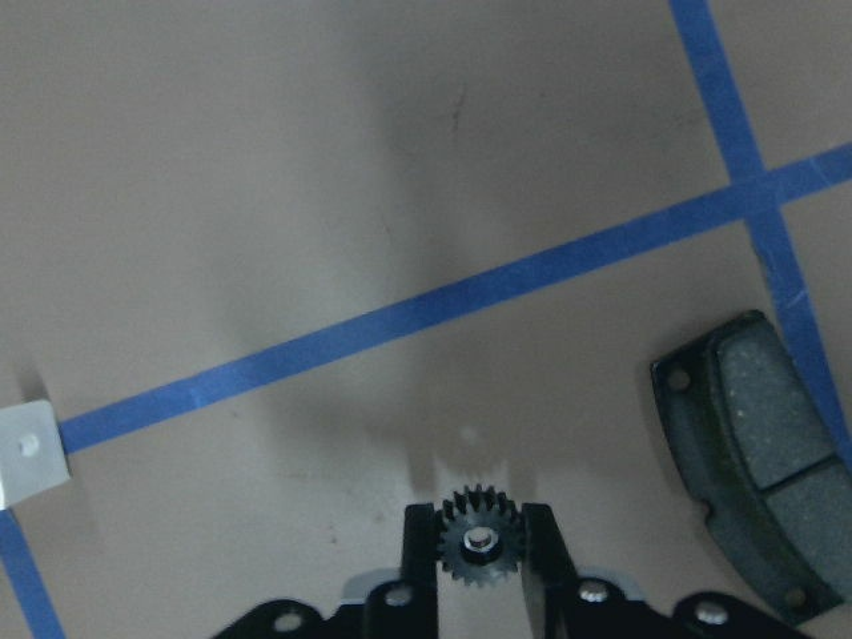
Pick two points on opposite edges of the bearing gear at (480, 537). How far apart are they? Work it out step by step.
Physical span ~ 2.4 cm
Edge pixels: (480, 485), (480, 585)
Span in pixels = 585 - 485 = 100 px
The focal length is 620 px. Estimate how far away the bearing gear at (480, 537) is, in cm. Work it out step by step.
Distance from the camera = focal length * physical span / span in pixels = 620 * 2.4 / 100 = 14.9 cm
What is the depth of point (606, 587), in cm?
11.4
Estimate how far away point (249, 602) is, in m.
0.188
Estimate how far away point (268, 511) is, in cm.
18.6
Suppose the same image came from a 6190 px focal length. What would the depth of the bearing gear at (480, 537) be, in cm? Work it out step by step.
Distance from the camera = focal length * physical span / span in pixels = 6190 * 2.4 / 100 = 148.6 cm
